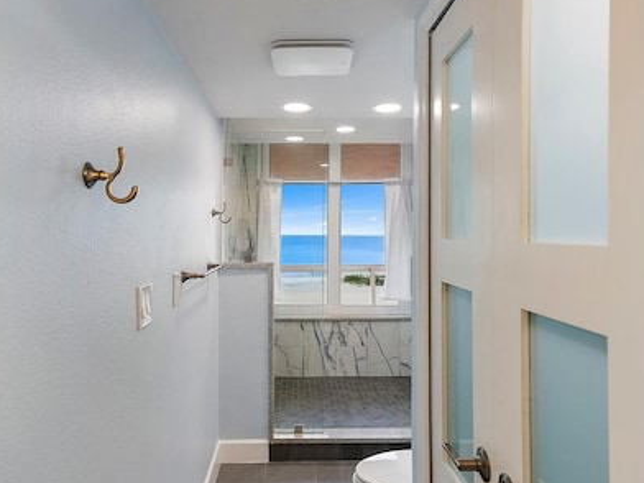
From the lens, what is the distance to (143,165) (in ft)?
4.91

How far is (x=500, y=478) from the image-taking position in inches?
38.7

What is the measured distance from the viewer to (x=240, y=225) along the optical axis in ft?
13.7

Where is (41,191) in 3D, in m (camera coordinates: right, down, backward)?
(-0.51, -0.09, -0.88)

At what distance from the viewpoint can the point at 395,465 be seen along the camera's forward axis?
2.12m

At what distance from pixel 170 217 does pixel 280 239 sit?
8.21 ft

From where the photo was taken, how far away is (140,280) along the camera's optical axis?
1.48 m

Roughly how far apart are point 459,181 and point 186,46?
3.89 ft

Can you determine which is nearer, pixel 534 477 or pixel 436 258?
pixel 534 477

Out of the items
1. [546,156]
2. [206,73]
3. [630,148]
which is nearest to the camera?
[630,148]

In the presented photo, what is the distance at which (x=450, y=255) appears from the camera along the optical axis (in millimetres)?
1281

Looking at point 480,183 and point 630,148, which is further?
point 480,183

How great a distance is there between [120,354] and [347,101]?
6.17 feet

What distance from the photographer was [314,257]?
4473 millimetres

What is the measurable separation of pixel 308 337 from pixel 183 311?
245 cm

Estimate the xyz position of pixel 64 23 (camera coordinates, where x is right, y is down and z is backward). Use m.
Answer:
(-0.50, -0.43, -0.96)

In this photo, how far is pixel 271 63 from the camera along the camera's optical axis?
2.05 m

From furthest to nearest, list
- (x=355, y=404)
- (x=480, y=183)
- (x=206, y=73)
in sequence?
(x=355, y=404) > (x=206, y=73) > (x=480, y=183)

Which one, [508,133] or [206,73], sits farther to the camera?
[206,73]

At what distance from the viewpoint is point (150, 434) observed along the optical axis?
1.61 m

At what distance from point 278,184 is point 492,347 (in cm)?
344

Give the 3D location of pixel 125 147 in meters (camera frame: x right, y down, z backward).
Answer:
(-0.53, -0.25, -1.32)

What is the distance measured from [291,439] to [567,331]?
2684mm
